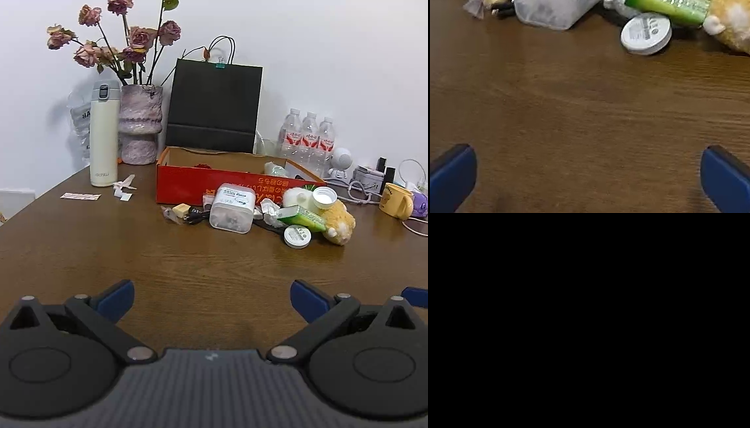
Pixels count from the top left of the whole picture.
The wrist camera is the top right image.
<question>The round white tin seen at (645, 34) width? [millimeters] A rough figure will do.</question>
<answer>About 42 mm across.</answer>
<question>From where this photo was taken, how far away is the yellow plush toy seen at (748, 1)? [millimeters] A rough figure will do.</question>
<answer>298 mm from the camera.</answer>
